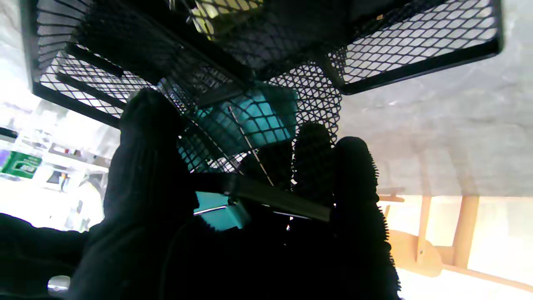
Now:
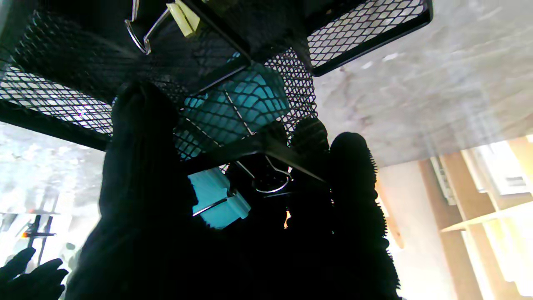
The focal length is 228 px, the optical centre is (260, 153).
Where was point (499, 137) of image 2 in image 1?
out of view
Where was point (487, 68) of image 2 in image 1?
out of view
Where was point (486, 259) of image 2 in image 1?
out of view
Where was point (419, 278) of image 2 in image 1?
out of view
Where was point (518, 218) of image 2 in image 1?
out of view
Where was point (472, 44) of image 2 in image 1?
out of view
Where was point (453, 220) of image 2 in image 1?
out of view
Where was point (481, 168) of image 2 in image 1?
out of view
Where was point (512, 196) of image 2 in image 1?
out of view
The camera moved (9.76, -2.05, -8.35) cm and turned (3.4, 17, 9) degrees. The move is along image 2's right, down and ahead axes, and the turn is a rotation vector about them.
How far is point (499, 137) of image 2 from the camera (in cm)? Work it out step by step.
In image 1: out of view, so can't triangulate
Depth by eye ≈ 29.7 cm
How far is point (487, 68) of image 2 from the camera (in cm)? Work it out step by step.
In image 1: out of view, so can't triangulate
Depth by eye ≈ 17.5 cm
